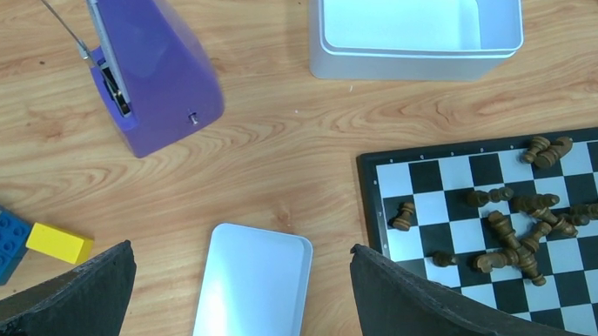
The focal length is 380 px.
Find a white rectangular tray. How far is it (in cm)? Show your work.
Location: (258, 262)
Edges: (196, 316), (299, 334)
Span in pixels = sqrt((299 - 196)^2 + (334 - 316)^2) = 105 px
Real span: about 10.1 cm
Depth = focal length * real span / span in pixels = 380 * 10.1 / 105 = 36.6 cm
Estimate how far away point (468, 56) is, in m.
0.35
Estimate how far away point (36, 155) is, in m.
0.38
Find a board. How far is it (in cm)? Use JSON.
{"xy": [427, 177], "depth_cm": 37.5}
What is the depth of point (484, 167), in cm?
37.7
